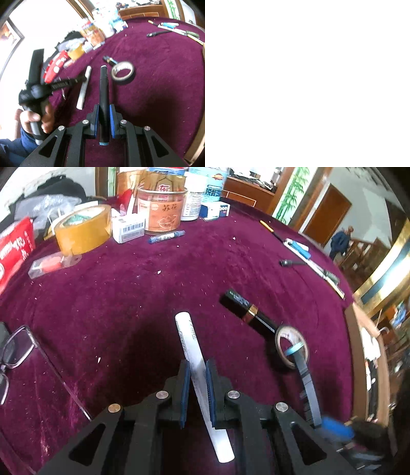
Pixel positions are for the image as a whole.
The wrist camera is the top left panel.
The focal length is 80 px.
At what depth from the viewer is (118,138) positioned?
0.066m

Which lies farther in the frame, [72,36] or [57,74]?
[72,36]

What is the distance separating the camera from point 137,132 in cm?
6.4

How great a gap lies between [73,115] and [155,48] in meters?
0.291

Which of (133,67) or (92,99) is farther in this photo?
(92,99)

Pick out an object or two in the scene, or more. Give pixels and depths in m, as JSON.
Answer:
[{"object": "black marker", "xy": [104, 89], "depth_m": 0.130}]

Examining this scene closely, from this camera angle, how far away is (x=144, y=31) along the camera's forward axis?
243 mm

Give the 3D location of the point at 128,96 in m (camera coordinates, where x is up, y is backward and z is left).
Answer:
(-0.018, -0.145, -0.049)

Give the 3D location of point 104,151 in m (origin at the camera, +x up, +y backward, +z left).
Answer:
(-0.114, -0.105, -0.003)

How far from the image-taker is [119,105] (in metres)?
0.145

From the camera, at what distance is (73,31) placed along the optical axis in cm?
122.9

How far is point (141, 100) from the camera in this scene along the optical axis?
0.419 feet

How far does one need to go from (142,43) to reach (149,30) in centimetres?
13.6

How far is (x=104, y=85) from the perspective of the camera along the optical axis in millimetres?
135

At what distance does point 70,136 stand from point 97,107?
54 millimetres

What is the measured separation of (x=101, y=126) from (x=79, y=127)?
0.042 metres

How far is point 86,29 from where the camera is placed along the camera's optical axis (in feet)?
0.951

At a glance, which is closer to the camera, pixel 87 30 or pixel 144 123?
pixel 144 123
